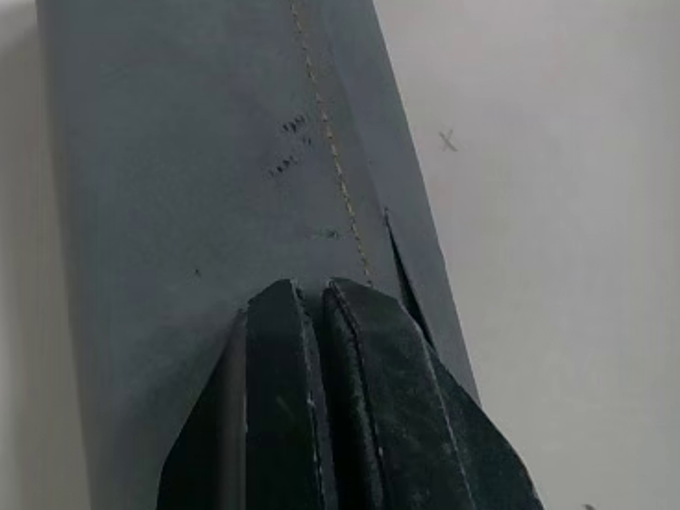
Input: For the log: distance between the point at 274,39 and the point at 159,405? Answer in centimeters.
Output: 5.9
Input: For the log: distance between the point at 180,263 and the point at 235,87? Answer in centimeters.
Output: 2.9
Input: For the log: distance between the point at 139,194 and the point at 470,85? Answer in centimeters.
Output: 8.6
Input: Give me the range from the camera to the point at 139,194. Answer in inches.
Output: 4.1
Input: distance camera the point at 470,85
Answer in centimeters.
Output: 16.2
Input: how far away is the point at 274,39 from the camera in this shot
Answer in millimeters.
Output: 113
